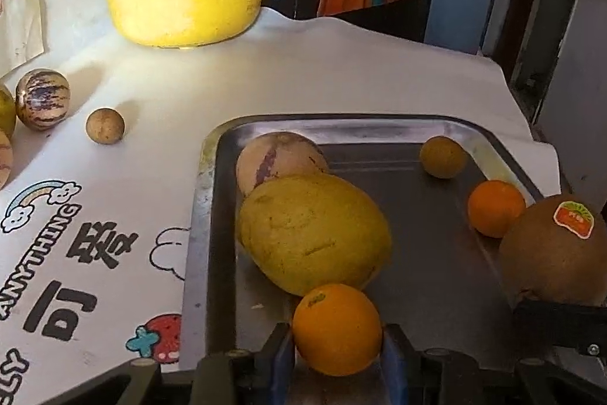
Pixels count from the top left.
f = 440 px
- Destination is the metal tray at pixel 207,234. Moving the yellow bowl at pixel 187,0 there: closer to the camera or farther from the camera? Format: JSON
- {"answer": "closer"}
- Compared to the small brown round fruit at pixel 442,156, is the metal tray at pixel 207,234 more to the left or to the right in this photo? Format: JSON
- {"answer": "left"}
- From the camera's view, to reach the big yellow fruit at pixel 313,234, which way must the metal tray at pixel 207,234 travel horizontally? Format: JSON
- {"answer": "right"}
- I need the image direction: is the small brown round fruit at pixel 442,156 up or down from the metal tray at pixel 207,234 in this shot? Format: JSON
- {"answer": "up"}
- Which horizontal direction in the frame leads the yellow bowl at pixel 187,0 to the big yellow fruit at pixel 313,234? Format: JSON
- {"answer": "right"}
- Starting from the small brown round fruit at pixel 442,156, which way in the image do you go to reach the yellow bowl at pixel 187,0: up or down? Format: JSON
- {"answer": "up"}
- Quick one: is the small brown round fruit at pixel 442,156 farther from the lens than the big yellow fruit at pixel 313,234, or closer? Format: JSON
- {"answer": "farther"}
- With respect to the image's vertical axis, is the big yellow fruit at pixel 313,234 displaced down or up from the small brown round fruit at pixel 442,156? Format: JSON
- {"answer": "down"}
